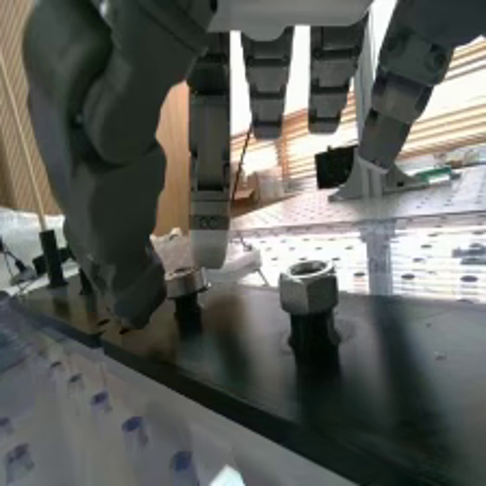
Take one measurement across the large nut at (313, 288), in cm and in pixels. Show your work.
Actual size ≈ 1.8 cm
Opposite edges: (280, 288), (337, 288)
Apparent size = 337 − 280 = 57 px
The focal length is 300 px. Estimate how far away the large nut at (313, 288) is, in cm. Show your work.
Depth = focal length × actual size ÷ apparent size = 300 × 1.8 ÷ 57 = 9.5 cm
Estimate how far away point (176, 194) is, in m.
3.135
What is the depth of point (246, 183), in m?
3.291
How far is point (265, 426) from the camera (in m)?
0.074
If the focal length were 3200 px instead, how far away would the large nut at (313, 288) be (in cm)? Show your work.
Depth = focal length × actual size ÷ apparent size = 3200 × 1.8 ÷ 57 = 101.1 cm
